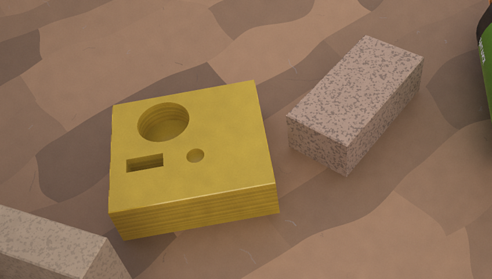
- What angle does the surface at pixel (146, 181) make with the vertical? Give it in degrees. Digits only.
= 90
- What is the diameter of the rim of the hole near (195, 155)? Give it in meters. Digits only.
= 0.010
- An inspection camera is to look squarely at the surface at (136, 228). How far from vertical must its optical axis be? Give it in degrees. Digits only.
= 90
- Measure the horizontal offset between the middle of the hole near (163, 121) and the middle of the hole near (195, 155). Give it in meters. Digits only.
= 0.034
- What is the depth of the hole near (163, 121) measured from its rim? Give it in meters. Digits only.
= 0.016
